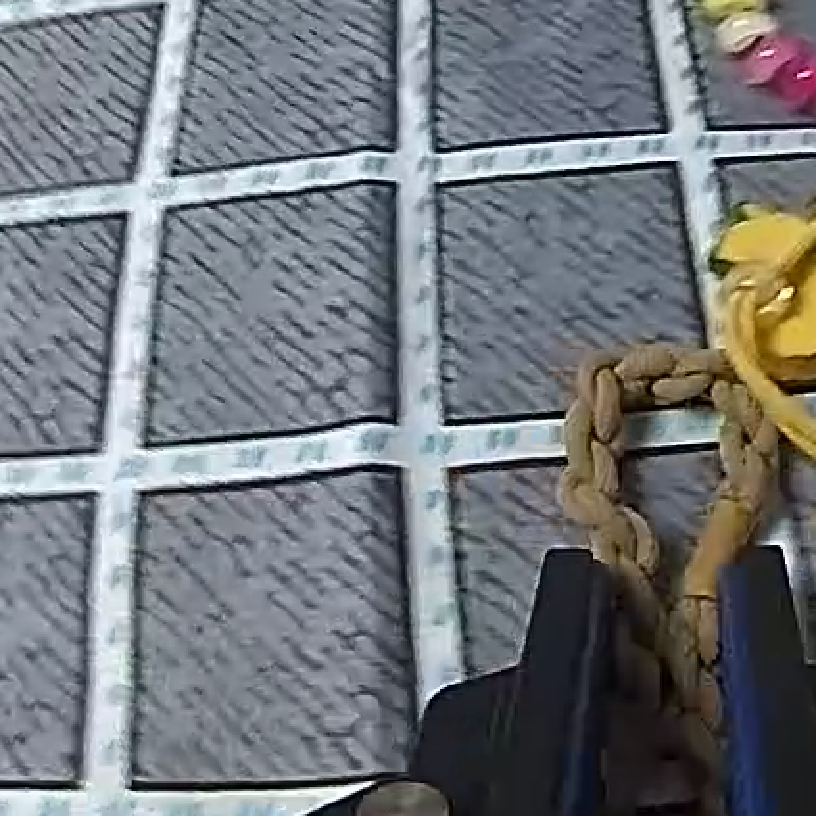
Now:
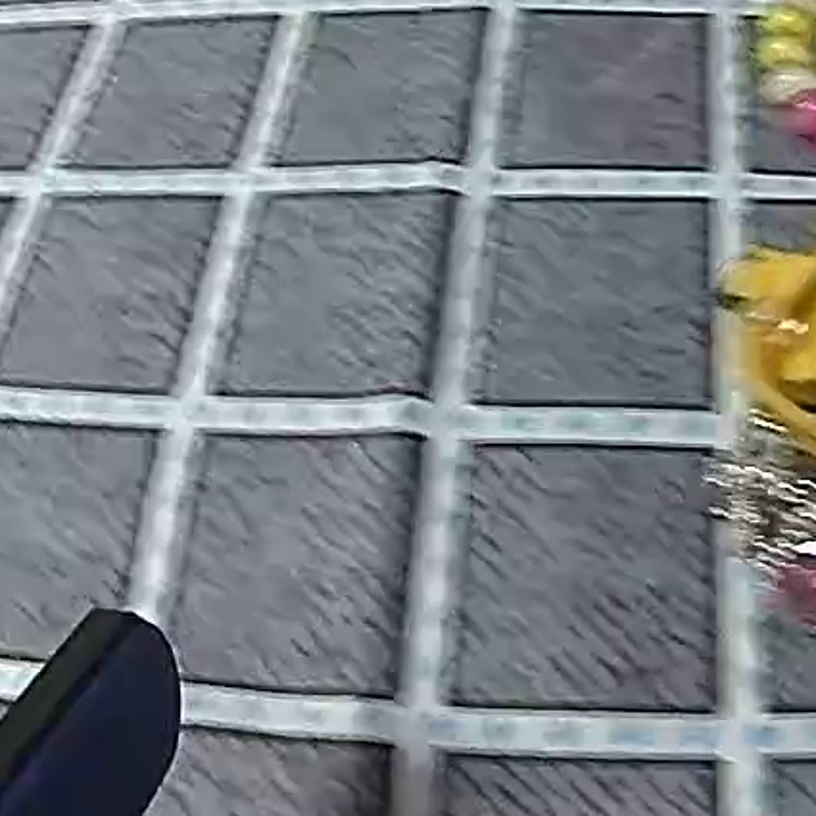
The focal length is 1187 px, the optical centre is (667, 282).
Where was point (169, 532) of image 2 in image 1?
[121, 615]
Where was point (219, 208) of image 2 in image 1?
[122, 228]
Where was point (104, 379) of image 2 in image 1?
[18, 442]
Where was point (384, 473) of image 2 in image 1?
[360, 516]
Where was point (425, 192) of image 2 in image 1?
[354, 187]
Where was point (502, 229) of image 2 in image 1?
[447, 220]
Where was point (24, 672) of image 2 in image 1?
out of view
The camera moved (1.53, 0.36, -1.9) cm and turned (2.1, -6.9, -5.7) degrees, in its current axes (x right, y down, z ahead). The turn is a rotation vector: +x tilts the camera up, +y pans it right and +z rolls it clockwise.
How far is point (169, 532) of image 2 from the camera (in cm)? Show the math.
Match in image 1: (121, 615)
Lens distortion: too large to triangulate
Estimated depth ≈ 14.7 cm
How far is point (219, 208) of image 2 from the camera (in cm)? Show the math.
Match in image 1: (122, 228)
Lens distortion: too large to triangulate
Estimated depth ≈ 17.9 cm
